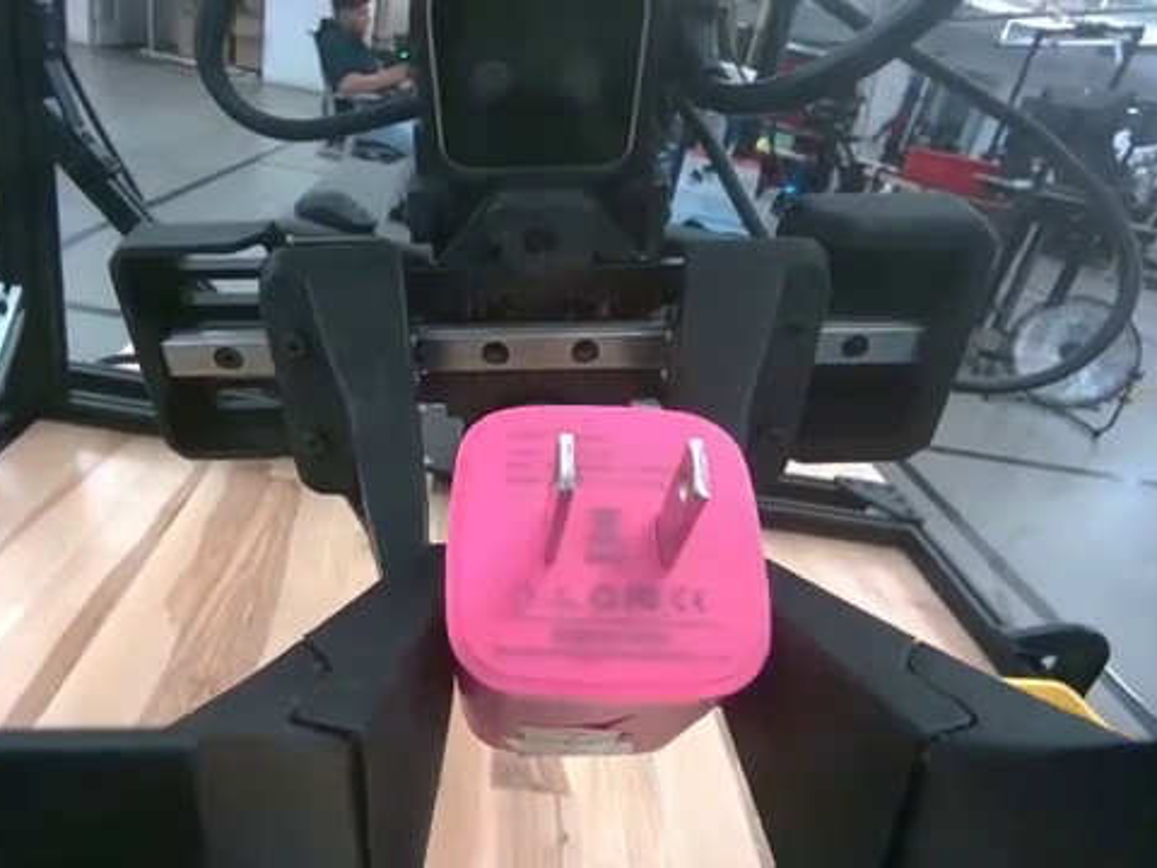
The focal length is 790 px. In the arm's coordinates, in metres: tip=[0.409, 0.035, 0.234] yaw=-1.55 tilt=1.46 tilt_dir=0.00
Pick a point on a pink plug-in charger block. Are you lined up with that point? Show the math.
Pink plug-in charger block: pixel (606, 538)
Where the gripper would land, going straight down: (585, 575)
Gap right in the picture ≈ -0.003 m
Gap up in the picture ≈ -0.017 m (measured in the arm's xy plane; from this camera angle, the point appears above the landing spot)
Picture right, in the arm's axes = (cos(yaw), sin(yaw)) = (cos(-1.55), sin(-1.55)) = (0.021, -1.000)
Picture up, in the arm's axes = (-sin(yaw), cos(yaw)) = (1.000, 0.021)
Move = gap right * picture right + gap up * picture up = -0.003 * (0.021, -1.000) + (-0.017) * (1.000, 0.021) = (-0.017, 0.003) m
Goal = tip + move = (0.409, 0.035) + (-0.017, 0.003) = (0.392, 0.038) m
Length of the move = sqrt((-0.017)^2 + 0.003^2) = 0.017 m
Lined up (within 0.02 m)? 0.017 < 0.02, so yes
